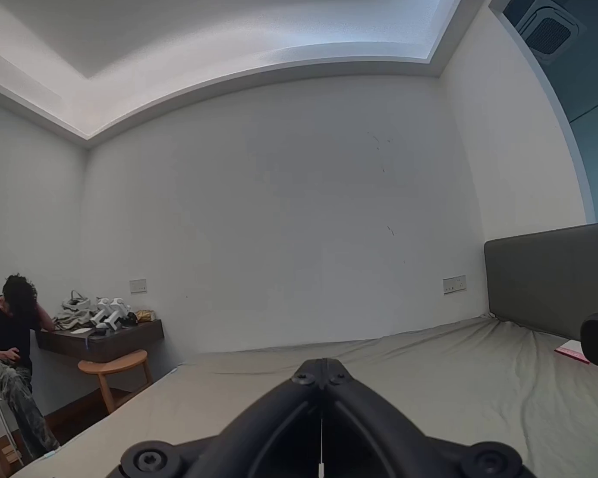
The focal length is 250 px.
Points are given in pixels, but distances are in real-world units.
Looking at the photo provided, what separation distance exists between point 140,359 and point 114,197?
4.455 feet

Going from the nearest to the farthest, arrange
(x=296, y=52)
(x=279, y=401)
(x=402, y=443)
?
(x=402, y=443), (x=279, y=401), (x=296, y=52)

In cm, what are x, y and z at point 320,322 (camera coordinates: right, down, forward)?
(12.3, 49.8, 140.5)

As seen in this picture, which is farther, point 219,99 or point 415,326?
point 219,99

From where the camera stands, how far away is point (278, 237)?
4.882 ft

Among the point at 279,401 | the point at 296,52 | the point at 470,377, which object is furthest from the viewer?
the point at 296,52

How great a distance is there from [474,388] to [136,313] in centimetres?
193.7

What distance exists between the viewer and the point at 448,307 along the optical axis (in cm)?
132.1

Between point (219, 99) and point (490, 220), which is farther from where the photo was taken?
point (219, 99)

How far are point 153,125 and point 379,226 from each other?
195.9 cm

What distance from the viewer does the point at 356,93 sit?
1.547 metres

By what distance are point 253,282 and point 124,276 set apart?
3.612 feet

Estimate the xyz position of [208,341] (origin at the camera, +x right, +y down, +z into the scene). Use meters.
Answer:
(-0.616, 0.669, 1.471)

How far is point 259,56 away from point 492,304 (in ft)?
7.991

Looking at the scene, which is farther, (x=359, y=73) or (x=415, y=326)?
(x=359, y=73)

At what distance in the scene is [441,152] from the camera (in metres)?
1.436

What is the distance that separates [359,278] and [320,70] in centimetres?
148.8

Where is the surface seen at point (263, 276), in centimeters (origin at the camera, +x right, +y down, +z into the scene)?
(-21.6, 22.9, 147.2)

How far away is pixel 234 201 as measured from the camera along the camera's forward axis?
1.545 m

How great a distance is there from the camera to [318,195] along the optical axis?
149.0 centimetres

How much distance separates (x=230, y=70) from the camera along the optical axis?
1.576m

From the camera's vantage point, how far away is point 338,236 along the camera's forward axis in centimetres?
145.0

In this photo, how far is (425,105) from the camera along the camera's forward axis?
58.48 inches
